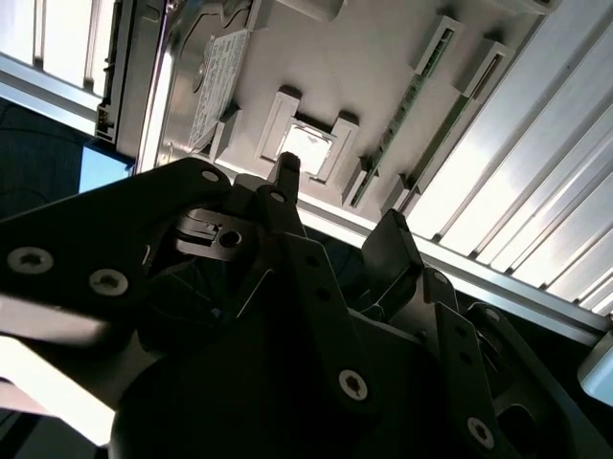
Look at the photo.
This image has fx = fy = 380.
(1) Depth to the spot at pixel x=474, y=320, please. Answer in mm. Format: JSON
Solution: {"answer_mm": 116}
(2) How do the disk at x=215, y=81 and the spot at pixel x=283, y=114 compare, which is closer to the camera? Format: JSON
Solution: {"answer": "disk at x=215, y=81"}
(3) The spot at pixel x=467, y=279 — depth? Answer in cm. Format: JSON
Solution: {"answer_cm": 36.4}
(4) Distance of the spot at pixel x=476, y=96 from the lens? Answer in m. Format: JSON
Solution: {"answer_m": 0.250}
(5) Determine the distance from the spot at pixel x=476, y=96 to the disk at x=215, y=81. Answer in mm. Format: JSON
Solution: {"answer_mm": 169}
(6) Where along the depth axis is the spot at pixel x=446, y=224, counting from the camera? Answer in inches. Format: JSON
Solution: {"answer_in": 13.1}
